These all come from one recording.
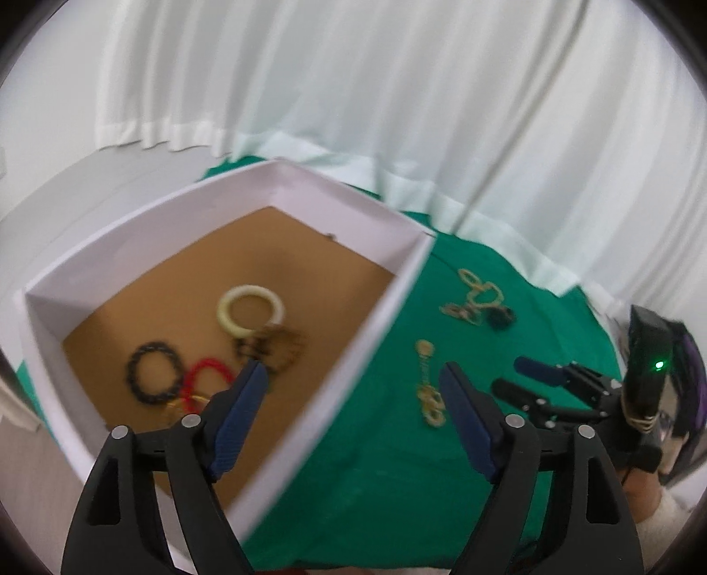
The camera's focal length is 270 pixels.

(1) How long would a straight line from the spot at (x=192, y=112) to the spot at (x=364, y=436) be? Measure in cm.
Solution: 89.0
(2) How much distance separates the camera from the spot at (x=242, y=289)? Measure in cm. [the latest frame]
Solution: 33.0
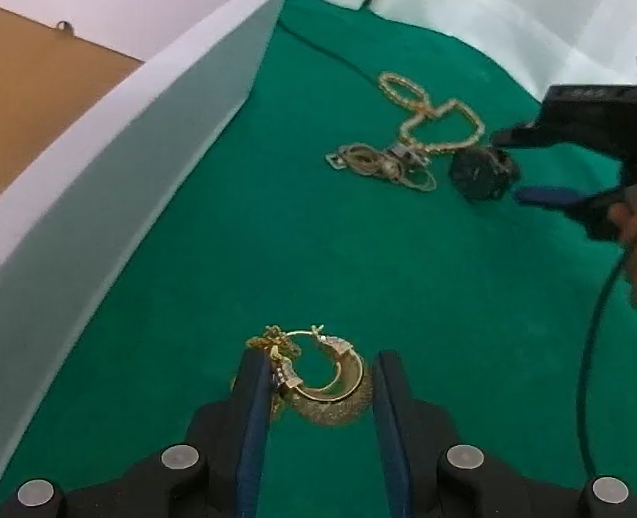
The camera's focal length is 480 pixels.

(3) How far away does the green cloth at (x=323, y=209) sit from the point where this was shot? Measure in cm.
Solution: 29.7
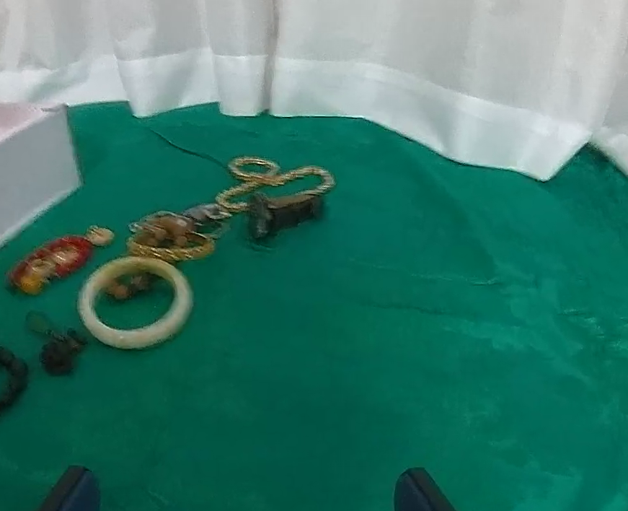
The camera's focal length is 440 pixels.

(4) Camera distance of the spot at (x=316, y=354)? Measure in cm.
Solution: 30.1
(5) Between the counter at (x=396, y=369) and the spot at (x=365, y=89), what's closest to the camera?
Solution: counter at (x=396, y=369)
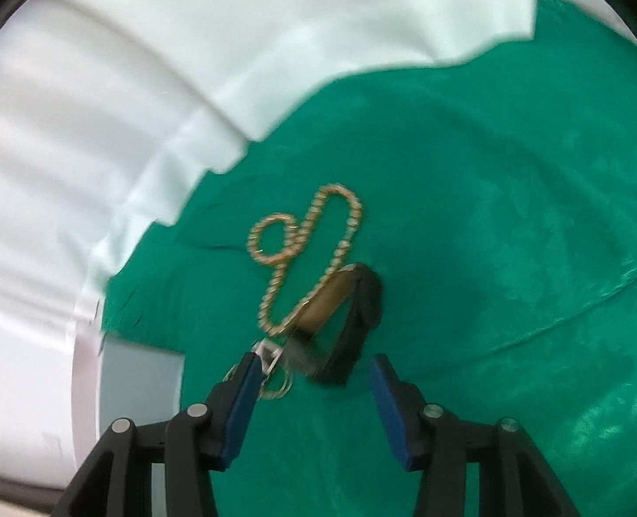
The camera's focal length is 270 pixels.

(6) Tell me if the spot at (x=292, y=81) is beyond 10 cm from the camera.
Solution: Yes.
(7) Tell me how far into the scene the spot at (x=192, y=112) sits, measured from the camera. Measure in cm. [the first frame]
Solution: 56.2
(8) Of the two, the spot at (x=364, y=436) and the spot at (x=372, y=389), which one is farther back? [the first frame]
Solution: spot at (x=372, y=389)
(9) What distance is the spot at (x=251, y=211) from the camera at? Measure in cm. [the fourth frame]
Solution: 28.4
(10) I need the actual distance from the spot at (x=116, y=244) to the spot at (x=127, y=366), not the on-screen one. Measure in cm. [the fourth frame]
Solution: 40.9
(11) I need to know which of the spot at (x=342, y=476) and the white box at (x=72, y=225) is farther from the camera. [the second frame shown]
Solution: spot at (x=342, y=476)
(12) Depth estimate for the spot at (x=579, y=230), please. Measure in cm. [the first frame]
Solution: 52.7
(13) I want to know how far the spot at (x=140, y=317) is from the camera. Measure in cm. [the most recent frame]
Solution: 37.9
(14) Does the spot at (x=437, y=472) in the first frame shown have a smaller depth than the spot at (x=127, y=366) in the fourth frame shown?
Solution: No.
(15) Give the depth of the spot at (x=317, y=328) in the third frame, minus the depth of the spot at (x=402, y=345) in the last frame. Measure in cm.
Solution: 17.7
